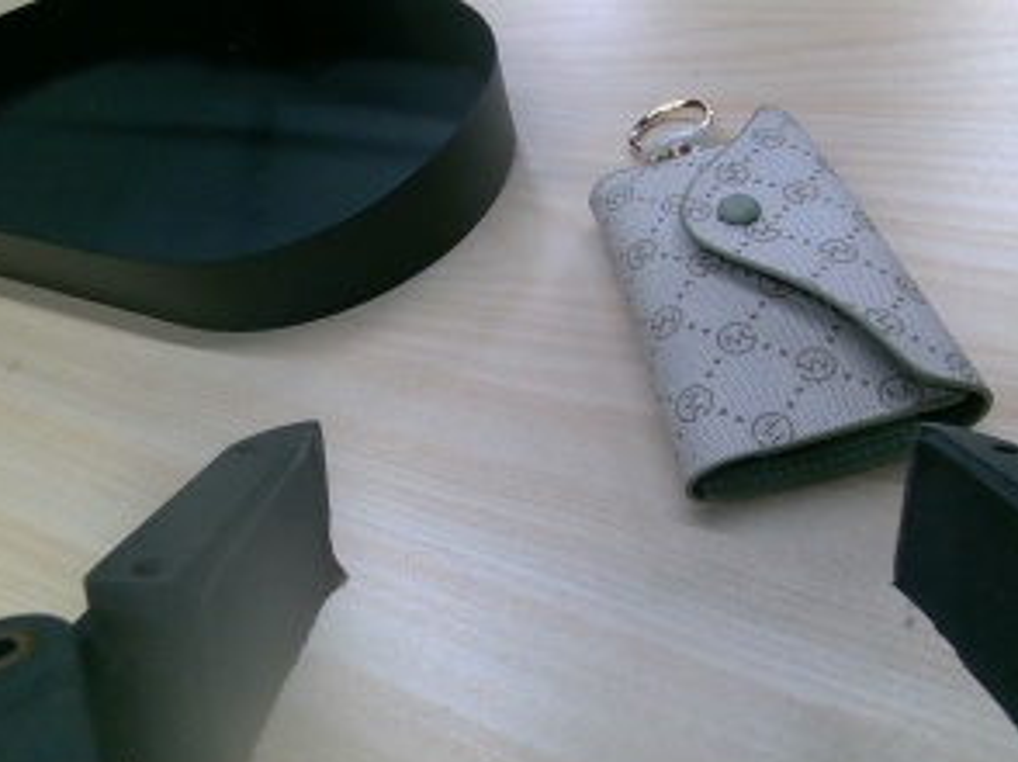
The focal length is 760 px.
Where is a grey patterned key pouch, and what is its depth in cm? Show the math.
Pixel: (808, 358)
Edges: (650, 362), (891, 256)
Size in pixels = √((891 − 650)² + (362 − 256)²) = 263 px
Physical size ≈ 5.9 cm
Distance = focal length × physical size / size in pixels = 760 × 5.9 / 263 = 17.0 cm
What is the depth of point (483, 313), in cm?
21.9
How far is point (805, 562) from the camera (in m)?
0.158
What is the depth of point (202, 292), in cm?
22.0
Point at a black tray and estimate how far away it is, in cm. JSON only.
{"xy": [209, 164], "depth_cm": 29.2}
